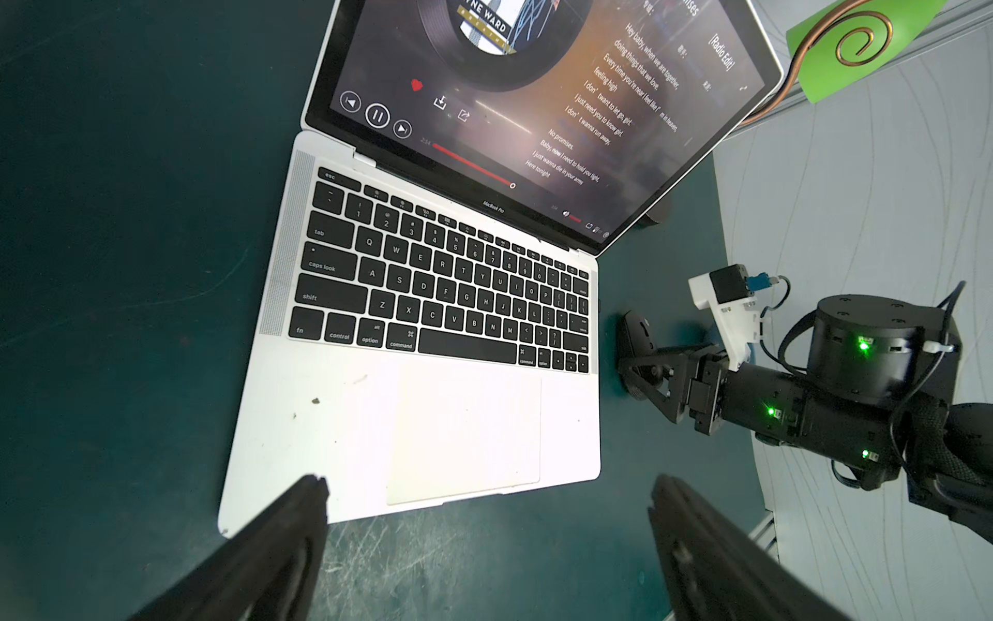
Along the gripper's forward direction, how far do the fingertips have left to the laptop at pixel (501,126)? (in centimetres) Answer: 20.8 centimetres
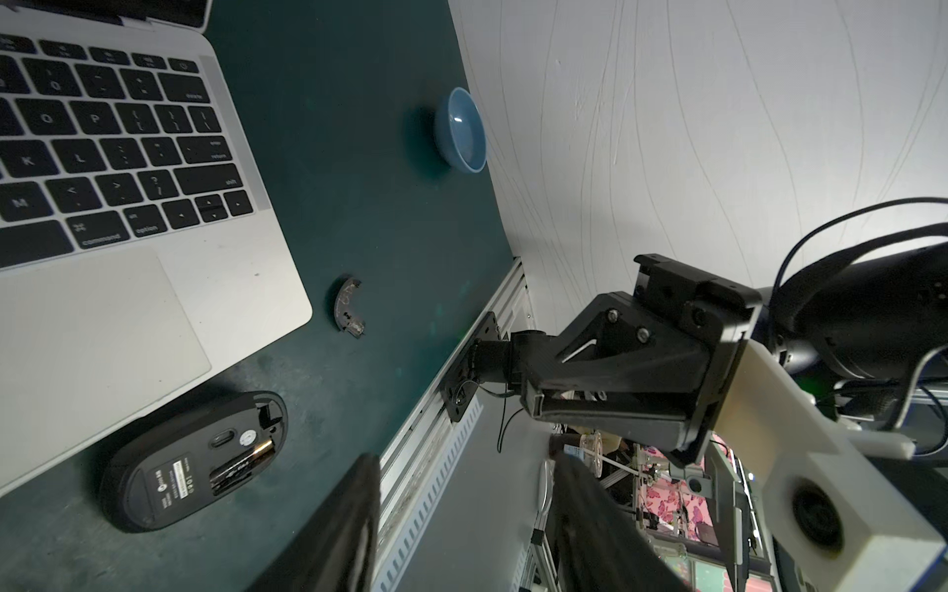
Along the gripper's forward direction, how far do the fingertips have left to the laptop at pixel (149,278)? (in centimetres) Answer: 12.4 centimetres
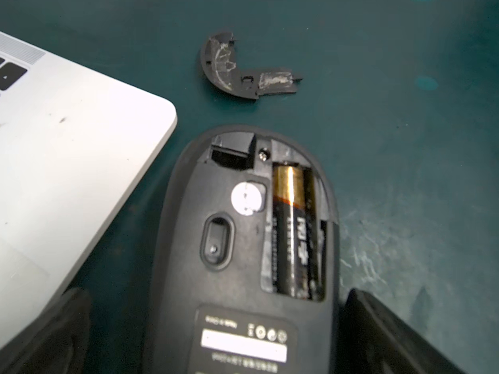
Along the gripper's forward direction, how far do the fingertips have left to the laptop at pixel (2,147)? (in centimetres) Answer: 5.2 centimetres
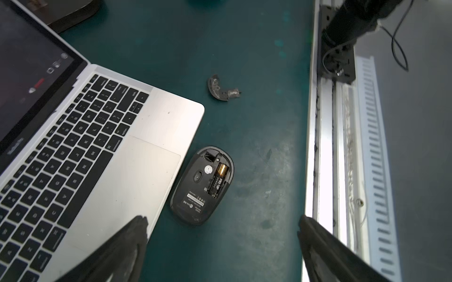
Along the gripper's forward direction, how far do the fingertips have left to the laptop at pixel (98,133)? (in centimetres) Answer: 14.6 centimetres
